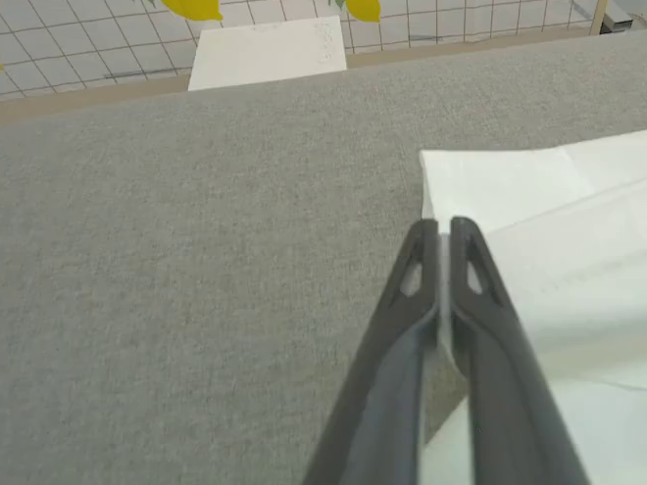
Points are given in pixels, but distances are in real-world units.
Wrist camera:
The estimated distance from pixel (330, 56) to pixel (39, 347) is 59.7 centimeters.
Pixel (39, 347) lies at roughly 22.6 centimeters from the camera.
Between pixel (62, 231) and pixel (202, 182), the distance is 7.1 centimeters.
